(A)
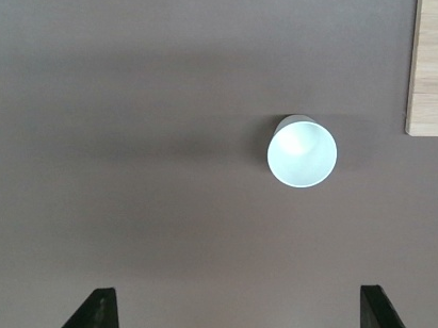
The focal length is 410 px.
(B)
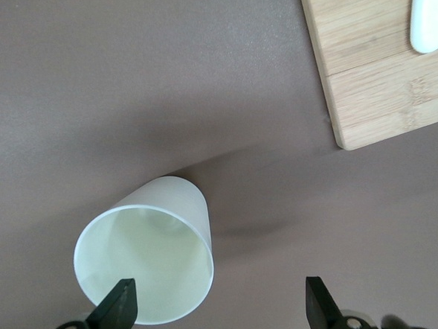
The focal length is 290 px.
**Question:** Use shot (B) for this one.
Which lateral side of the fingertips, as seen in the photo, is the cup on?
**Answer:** left

